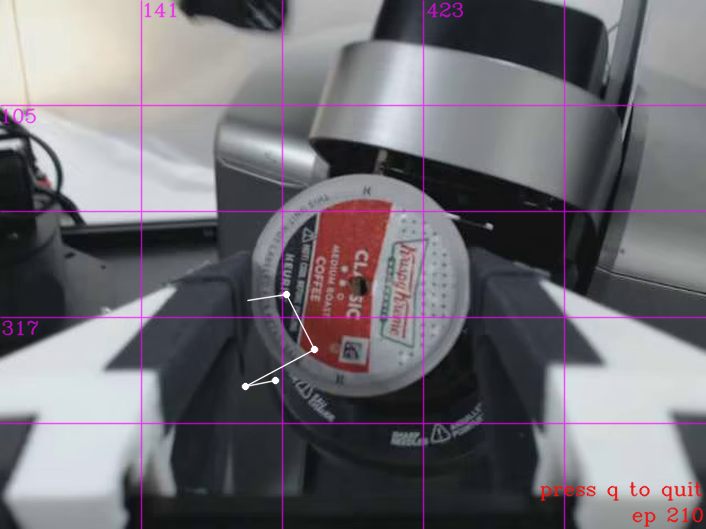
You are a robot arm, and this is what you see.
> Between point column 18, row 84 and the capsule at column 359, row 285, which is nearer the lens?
the capsule at column 359, row 285
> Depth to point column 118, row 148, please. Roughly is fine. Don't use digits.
ninety centimetres
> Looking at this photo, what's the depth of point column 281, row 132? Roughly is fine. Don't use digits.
thirty centimetres
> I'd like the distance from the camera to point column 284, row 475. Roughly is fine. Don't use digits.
forty-two centimetres
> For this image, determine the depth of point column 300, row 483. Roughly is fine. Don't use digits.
forty-two centimetres
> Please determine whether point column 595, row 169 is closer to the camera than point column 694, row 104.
yes
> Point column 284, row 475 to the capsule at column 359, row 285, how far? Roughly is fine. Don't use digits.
thirty-two centimetres
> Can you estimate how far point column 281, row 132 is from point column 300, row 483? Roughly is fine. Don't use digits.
twenty-two centimetres
